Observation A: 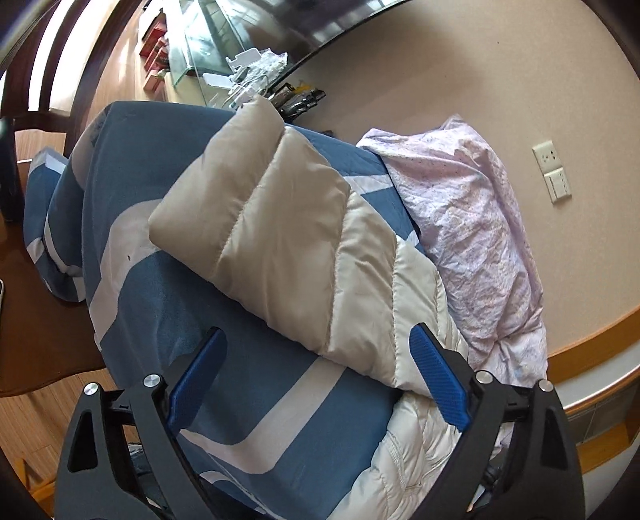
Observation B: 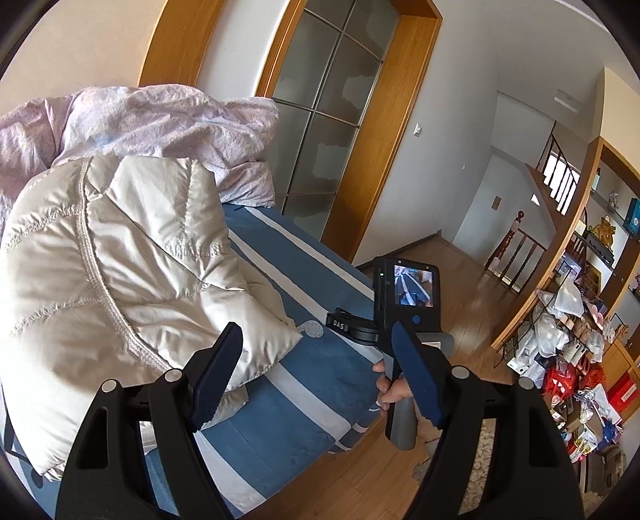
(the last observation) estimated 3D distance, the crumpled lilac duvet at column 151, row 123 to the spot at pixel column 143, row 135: 42 mm
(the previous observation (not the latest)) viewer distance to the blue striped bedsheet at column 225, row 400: 105 mm
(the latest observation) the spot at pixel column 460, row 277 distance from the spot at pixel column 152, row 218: 3367 mm
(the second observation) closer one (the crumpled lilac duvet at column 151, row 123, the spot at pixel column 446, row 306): The crumpled lilac duvet at column 151, row 123
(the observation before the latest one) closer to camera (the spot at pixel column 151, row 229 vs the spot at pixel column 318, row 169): The spot at pixel column 151, row 229
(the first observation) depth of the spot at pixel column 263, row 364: 132 mm
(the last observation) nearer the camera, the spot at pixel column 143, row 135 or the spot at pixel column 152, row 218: The spot at pixel column 152, row 218
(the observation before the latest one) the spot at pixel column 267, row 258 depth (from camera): 122 mm
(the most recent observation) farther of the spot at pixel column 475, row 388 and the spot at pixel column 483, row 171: The spot at pixel column 483, row 171
